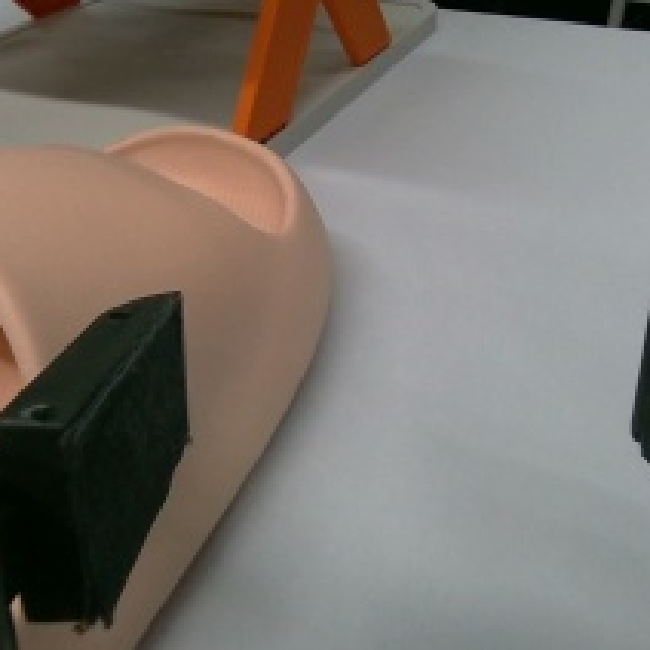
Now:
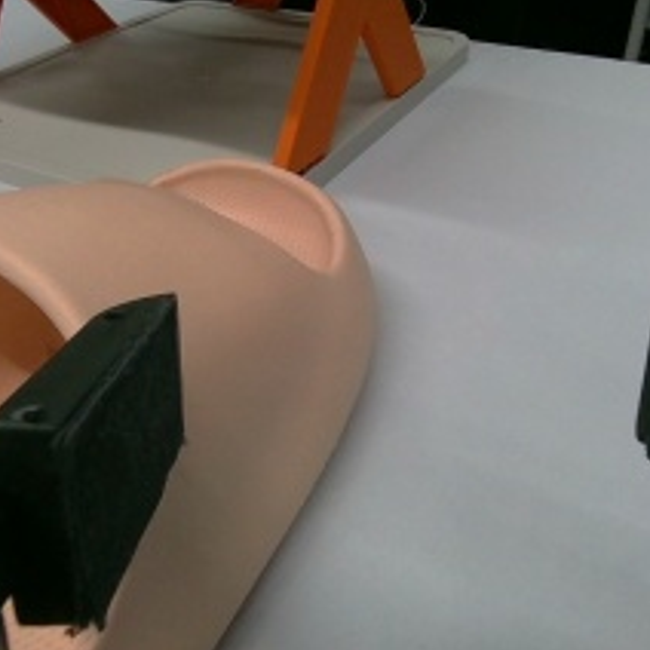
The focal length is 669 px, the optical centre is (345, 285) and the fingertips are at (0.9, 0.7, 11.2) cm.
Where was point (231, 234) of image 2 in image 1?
[181, 200]
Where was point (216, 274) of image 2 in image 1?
[162, 239]
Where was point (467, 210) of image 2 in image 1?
[433, 176]
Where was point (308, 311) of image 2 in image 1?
[259, 275]
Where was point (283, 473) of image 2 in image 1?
[230, 434]
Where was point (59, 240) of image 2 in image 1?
out of view
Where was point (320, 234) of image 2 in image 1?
[274, 199]
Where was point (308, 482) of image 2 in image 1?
[259, 444]
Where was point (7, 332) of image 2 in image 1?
out of view
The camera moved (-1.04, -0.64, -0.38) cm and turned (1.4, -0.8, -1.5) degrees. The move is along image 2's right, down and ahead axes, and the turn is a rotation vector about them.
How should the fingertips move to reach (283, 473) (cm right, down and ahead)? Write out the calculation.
Match in image 1: (230, 434)
Lens distortion: small
Without the rotation = (230, 434) rotated by (-1.4, 0.8, 1.5) degrees = (235, 448)
Parallax in x = 235 - 283 = -48 px
Pixels from centre = 235 - 345 = -110 px
Depth = (focal length · move right - pixels from centre · move ahead) / parallax = (669 · (-1.04) - (-110) · (-0.38)) / (-48) = (-695.76 - 41.8) / (-48) = -737.56 / (-48) = 15.4 cm
Right of the camera = (x - centre x) · depth / focal length = (283 - 345) · 15.4 / 669 = -1.4 cm
Down from the camera = (y - centre y) · depth / focal length = (473 - 285) · 15.4 / 669 = 4.3 cm
From the fingertips = (right, down, depth) - fingertips = (-1.4, 4.3, 15.4) - (0.9, 0.7, 11.2) = (-2.3, 3.6, 4.2) cm
If I closed now, would that point be between the fingertips? no
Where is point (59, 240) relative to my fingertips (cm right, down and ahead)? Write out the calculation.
Match in image 1: out of view, so can't triangulate
Depth ≈ 13.0 cm
Right of the camera = (x - centre x) · depth / focal length = (59 - 345) · 13.0 / 669 = -5.6 cm
Down from the camera = (y - centre y) · depth / focal length = (240 - 285) · 13.0 / 669 = -0.9 cm
From the fingertips = (right, down, depth) - fingertips = (-5.6, -0.9, 13.0) - (0.9, 0.7, 11.2) = (-6.5, -1.6, 1.8) cm
If I closed now, would that point be between the fingertips? no
